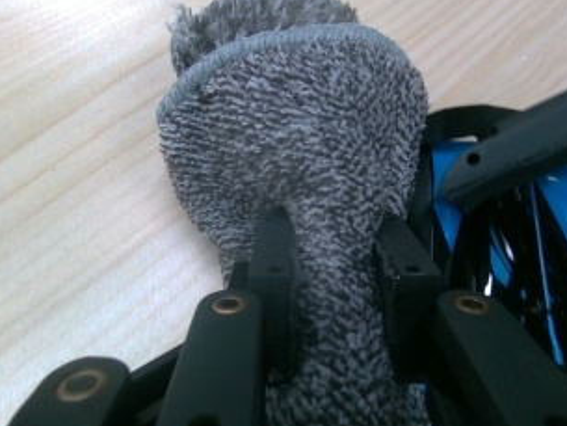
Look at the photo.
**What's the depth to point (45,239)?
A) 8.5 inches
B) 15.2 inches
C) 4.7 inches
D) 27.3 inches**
C

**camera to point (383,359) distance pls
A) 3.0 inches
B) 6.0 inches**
A

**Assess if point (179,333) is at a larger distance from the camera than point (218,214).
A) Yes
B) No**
A

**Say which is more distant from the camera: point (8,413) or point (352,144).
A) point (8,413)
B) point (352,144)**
A

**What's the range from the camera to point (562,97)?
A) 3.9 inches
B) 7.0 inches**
A

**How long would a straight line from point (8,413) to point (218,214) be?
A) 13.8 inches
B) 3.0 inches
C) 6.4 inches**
B

